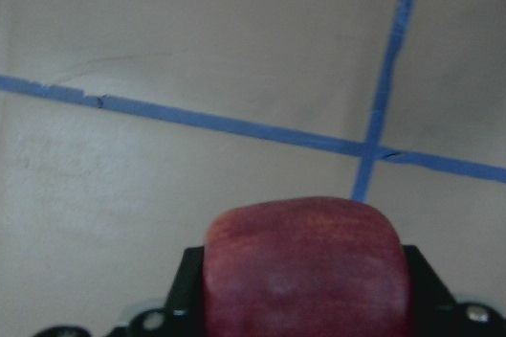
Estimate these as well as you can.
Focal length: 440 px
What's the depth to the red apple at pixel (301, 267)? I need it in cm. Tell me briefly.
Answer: The estimated depth of the red apple at pixel (301, 267) from the camera is 13cm.
